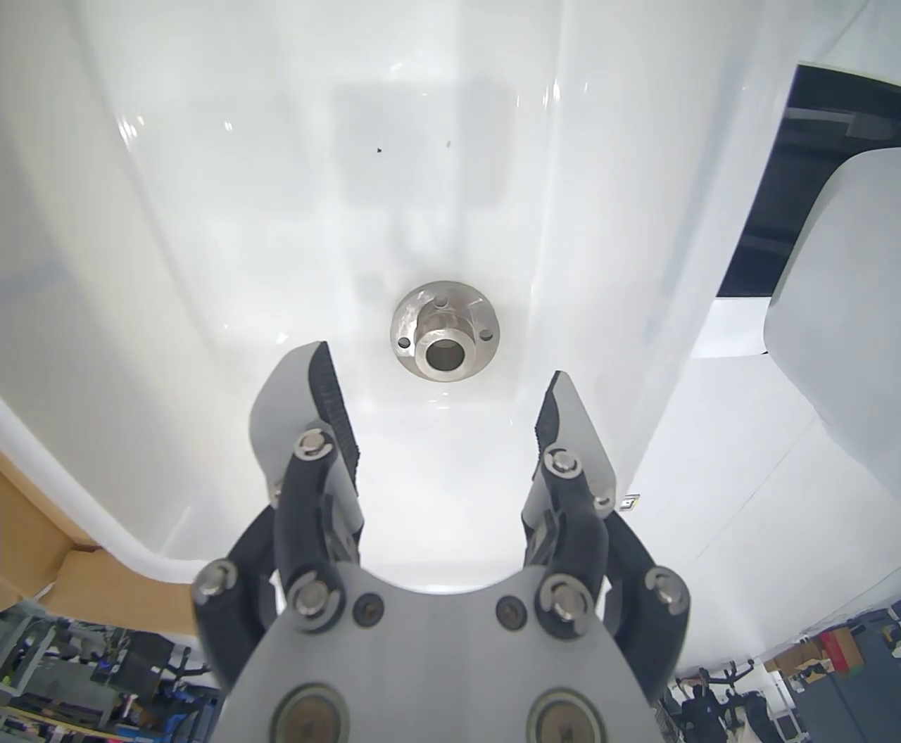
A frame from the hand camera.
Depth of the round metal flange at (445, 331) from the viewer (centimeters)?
15
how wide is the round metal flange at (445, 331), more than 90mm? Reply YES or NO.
NO.
